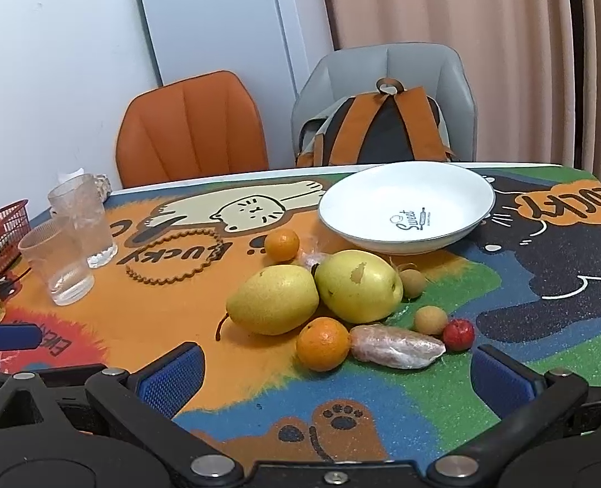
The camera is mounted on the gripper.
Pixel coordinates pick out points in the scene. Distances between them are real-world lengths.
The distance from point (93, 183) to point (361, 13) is 137 centimetres.
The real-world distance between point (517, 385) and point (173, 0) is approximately 148 centimetres.
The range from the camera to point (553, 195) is 49 centimetres.
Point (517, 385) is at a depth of 9 centimetres.
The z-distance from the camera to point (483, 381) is 12 centimetres.
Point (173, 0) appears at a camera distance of 119 centimetres.
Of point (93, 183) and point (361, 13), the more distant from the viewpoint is point (361, 13).
